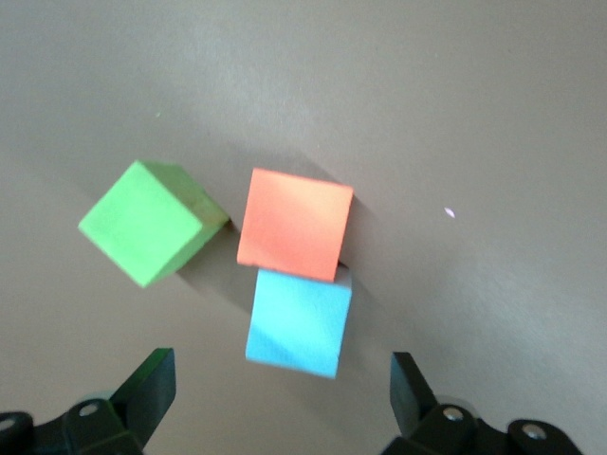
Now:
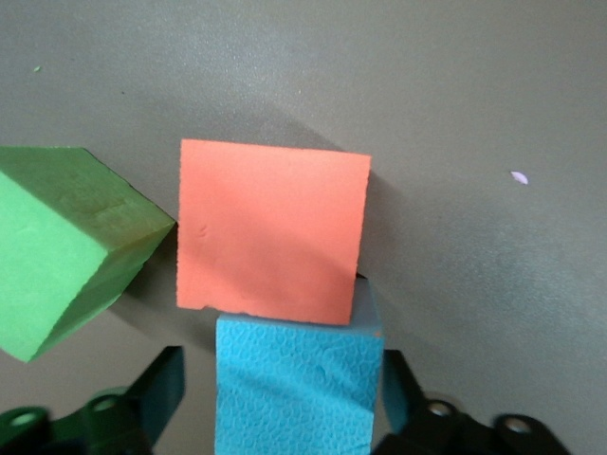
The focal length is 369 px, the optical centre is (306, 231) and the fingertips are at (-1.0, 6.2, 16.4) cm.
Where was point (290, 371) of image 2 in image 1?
[297, 305]
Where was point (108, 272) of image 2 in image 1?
[196, 239]
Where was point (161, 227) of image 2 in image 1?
[222, 219]
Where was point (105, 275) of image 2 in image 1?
[194, 240]
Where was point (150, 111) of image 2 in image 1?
[224, 148]
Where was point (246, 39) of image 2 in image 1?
[289, 111]
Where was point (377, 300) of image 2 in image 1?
[353, 281]
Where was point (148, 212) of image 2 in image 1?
[215, 209]
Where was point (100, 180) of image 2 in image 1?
[190, 186]
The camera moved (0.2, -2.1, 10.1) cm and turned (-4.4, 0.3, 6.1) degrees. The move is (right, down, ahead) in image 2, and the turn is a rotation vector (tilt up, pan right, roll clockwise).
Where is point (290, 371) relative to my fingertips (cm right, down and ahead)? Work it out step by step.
Same point in image 1: (297, 305)
Lens distortion: small
Without the rotation = (297, 305) rotated by (4.4, -0.3, -6.1) degrees = (302, 277)
Disparity in y = 277 - 371 = -94 px
Pixels from centre = 277 - 231 = 46 px
Depth = (focal length * move down - pixels from centre * move ahead) / disparity = (369 * (-2.1) - 46 * 10.1) / (-94) = (-774.9 - 464.6) / (-94) = -1239.5 / (-94) = 13.2 cm
Right of the camera = (x - centre x) * depth / focal length = (290 - 306) * 13.2 / 369 = -0.6 cm
Down from the camera = (y - centre y) * depth / focal length = (371 - 231) * 13.2 / 369 = 5.0 cm
From the fingertips = (right, down, depth) - fingertips = (-0.6, 5.0, 13.2) - (-1.0, 6.2, 16.4) = (0.4, -1.2, -3.2) cm
Would closing now pinch that exact spot? maybe
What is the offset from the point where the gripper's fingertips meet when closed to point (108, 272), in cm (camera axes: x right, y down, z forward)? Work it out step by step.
Same point in image 1: (196, 239)
Lens distortion: small
Without the rotation = (196, 239) rotated by (4.4, -0.3, -6.1) degrees = (194, 222)
Disparity in x = 194 - 108 = 86 px
Pixels from centre = 194 - 306 = -112 px
Depth = (focal length * move right - pixels from centre * move ahead) / disparity = (369 * 0.2 - (-112) * 10.1) / 86 = (73.8 - (-1131.2)) / 86 = 1205 / 86 = 14.0 cm
Right of the camera = (x - centre x) * depth / focal length = (108 - 306) * 14.0 / 369 = -7.5 cm
Down from the camera = (y - centre y) * depth / focal length = (272 - 231) * 14.0 / 369 = 1.6 cm
From the fingertips = (right, down, depth) - fingertips = (-7.5, 1.6, 14.0) - (-1.0, 6.2, 16.4) = (-6.5, -4.6, -2.4) cm
Would closing now pinch that exact spot? no
